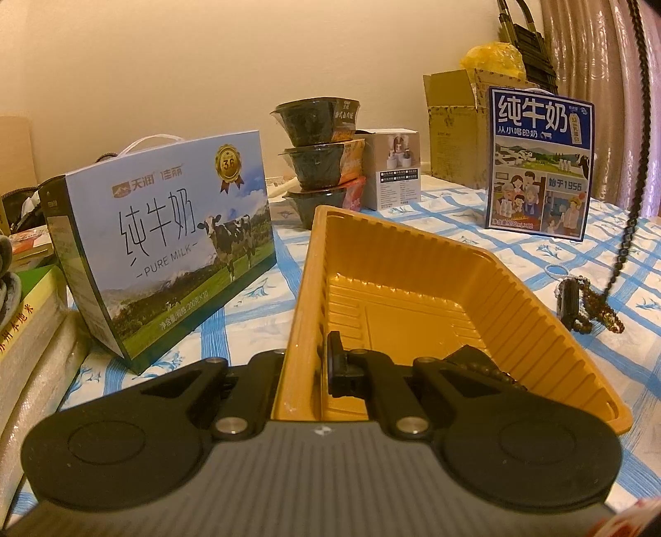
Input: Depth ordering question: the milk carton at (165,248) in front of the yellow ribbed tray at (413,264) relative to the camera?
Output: yes
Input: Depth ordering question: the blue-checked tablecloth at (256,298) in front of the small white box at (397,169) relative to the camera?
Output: yes
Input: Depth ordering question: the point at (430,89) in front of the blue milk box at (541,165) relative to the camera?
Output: no
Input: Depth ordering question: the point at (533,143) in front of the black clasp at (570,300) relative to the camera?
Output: no
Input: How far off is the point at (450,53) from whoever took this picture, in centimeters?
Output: Its depth is about 118.9 centimeters.
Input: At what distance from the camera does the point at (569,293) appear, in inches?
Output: Somewhere near 10.9 inches.
